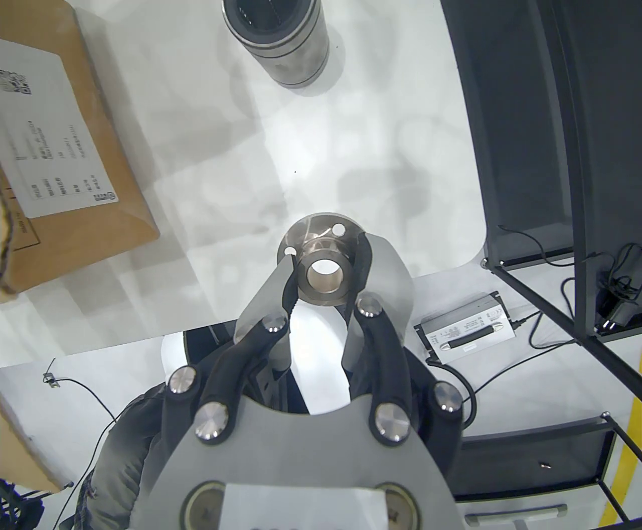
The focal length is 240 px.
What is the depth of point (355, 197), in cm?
20.4
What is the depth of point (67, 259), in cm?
16.5
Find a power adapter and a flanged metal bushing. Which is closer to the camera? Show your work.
Power adapter: at (465, 327), depth: about 74.1 cm
Flanged metal bushing: at (322, 229), depth: about 12.7 cm
Comparison: 12.7 < 74.1
Closer: flanged metal bushing
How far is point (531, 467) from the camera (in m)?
0.853
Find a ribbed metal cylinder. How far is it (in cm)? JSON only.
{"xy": [282, 40], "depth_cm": 11.8}
